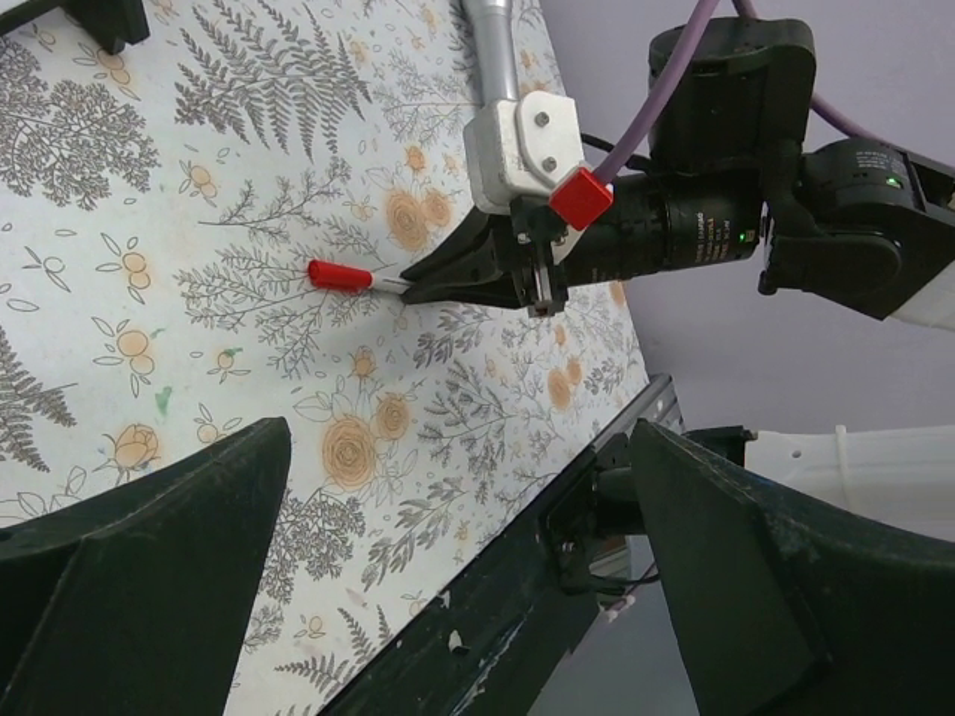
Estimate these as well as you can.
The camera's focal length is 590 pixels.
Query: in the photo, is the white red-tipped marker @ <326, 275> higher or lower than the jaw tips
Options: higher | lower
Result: higher
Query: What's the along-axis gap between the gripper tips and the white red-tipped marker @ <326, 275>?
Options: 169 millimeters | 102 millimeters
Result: 169 millimeters
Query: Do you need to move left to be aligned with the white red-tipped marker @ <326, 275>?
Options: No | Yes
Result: Yes
